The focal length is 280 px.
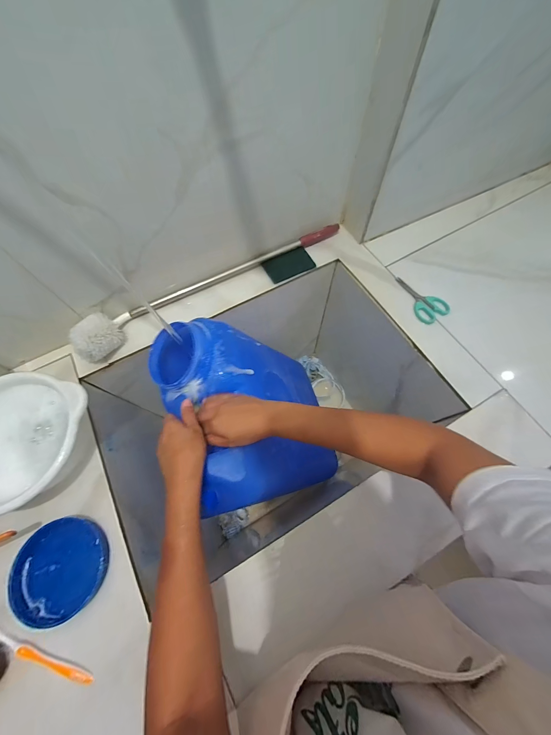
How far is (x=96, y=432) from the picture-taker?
1.633 feet

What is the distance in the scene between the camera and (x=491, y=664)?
16.0 centimetres

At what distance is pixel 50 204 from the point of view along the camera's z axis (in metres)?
0.375

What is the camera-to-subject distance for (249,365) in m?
0.504

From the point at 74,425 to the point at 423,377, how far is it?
0.614m

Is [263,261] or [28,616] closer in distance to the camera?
[28,616]

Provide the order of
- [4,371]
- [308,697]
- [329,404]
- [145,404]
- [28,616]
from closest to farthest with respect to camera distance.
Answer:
[308,697] → [28,616] → [4,371] → [145,404] → [329,404]

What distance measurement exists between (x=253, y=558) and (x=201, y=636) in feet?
0.463

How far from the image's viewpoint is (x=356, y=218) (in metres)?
0.609

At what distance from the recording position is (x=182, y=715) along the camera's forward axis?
0.793ft

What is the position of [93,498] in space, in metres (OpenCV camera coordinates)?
(-0.286, 0.207, 0.444)

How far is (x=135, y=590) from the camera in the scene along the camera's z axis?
39.4 centimetres

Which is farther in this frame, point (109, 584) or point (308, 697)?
point (109, 584)

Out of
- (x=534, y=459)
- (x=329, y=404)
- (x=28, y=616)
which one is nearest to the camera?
(x=28, y=616)

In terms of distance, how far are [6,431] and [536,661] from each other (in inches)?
24.22

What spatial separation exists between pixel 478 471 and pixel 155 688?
352mm

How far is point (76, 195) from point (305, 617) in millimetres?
653

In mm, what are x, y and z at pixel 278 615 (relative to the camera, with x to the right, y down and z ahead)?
(5, 342, 389)

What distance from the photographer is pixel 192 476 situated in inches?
13.71

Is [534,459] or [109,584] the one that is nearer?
[109,584]

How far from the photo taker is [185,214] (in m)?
0.452

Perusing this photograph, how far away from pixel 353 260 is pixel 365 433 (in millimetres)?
433

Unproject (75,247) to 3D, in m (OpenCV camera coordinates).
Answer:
(-0.310, -0.185, 0.436)
